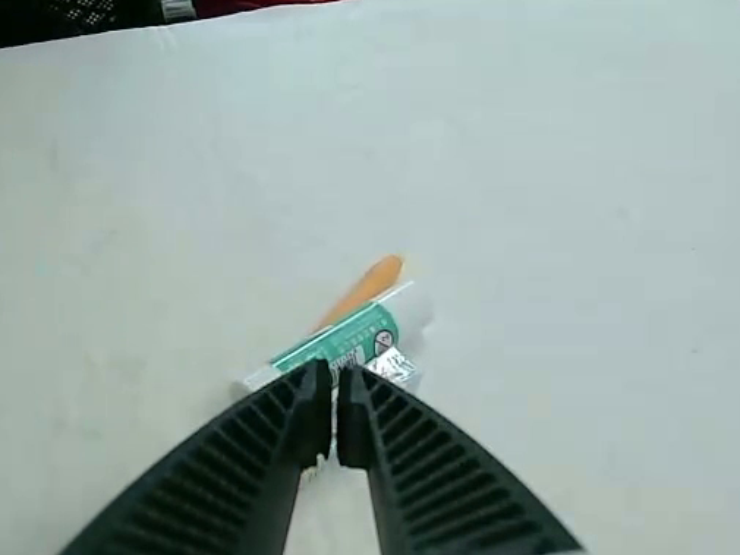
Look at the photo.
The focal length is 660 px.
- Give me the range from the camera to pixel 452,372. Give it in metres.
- Depth: 0.244 metres.
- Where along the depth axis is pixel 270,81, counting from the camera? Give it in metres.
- Maybe 0.372 metres.
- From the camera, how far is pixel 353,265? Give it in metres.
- Close to 0.279 metres.
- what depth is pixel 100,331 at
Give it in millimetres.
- Roughly 249 millimetres from the viewpoint.
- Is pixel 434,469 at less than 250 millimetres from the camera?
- yes
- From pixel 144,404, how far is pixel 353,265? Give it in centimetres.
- Somewhere around 10.0 centimetres.
